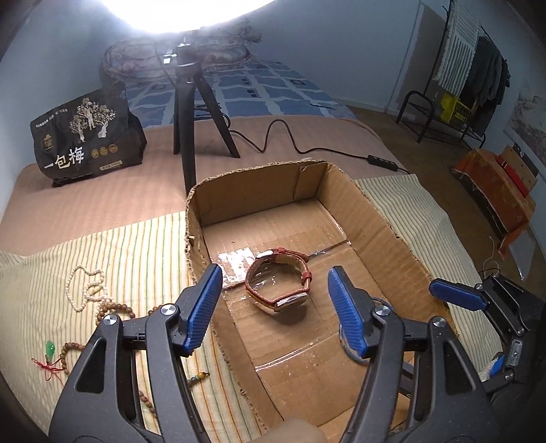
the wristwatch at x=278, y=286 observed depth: 0.194 m
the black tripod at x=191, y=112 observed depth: 0.215 m
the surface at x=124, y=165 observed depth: 0.285 m
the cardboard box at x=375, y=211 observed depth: 0.198 m
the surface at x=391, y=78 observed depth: 1.391 m
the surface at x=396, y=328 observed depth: 0.061 m
